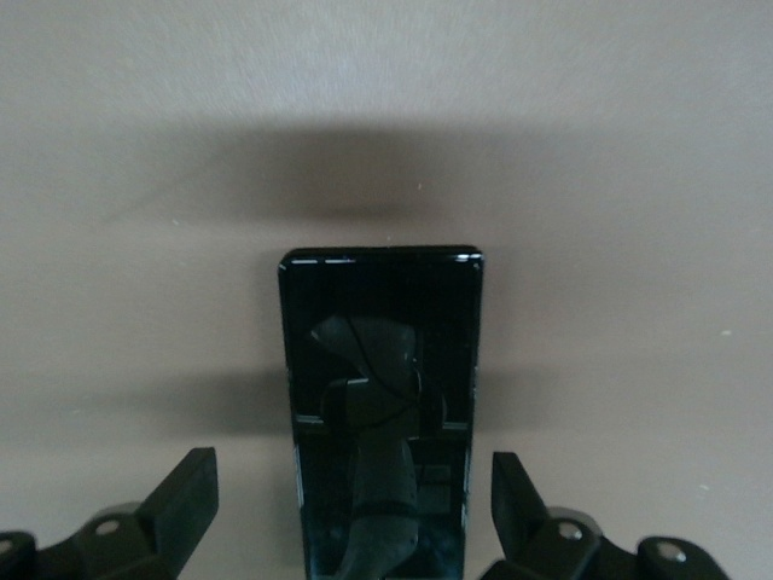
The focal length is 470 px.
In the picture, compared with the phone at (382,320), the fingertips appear lower.
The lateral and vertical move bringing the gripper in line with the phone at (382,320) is 8 millimeters to the right and 49 millimeters up.
